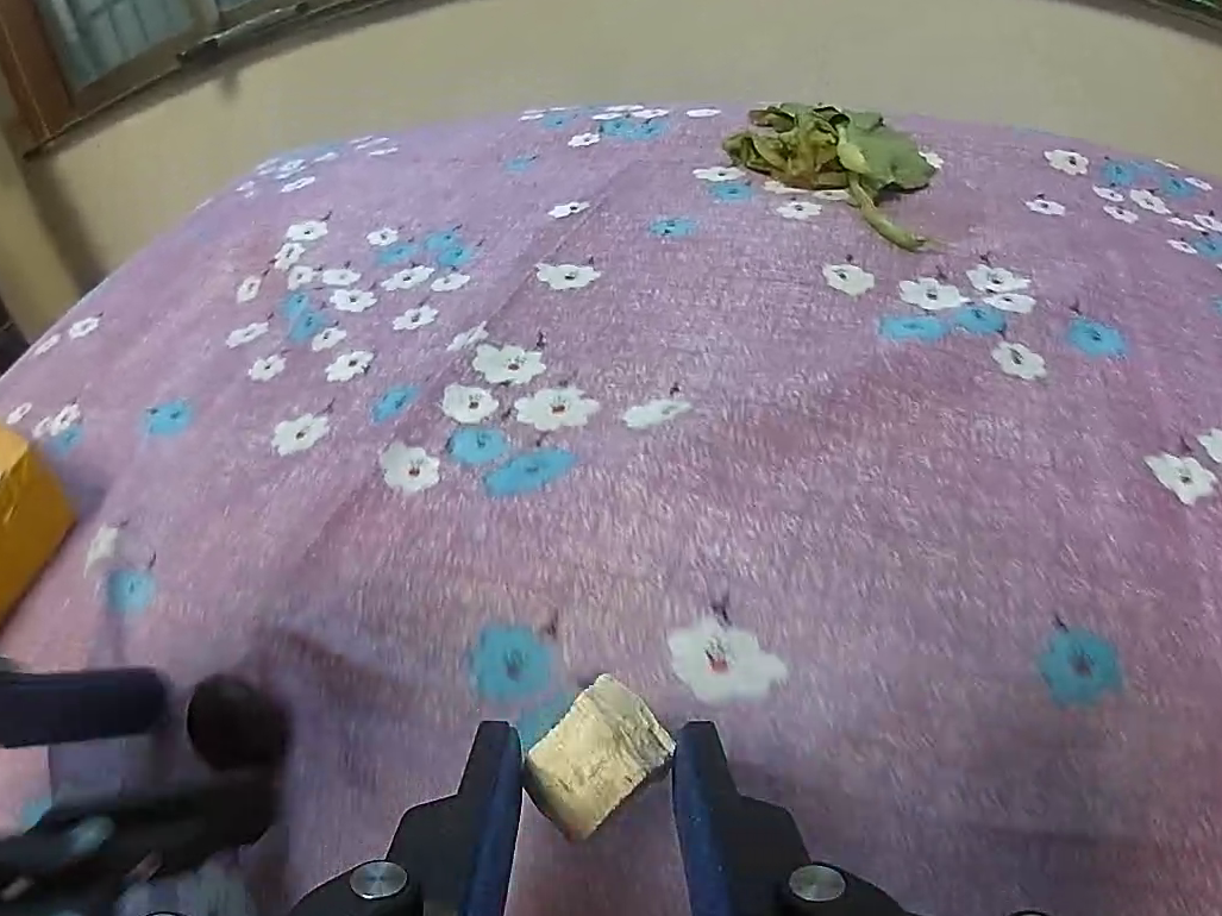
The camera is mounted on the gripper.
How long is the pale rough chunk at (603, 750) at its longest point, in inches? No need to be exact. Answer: About 1 in
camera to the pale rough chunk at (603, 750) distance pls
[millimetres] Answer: About 110 mm
